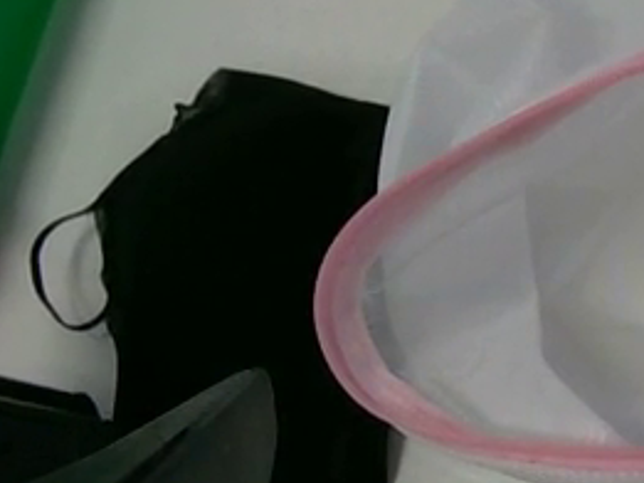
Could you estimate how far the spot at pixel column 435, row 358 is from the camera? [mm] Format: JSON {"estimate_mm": 253}
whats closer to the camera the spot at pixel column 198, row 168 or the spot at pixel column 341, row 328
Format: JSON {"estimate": "spot at pixel column 341, row 328"}
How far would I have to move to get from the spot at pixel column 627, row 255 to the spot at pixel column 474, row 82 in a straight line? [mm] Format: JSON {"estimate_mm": 70}
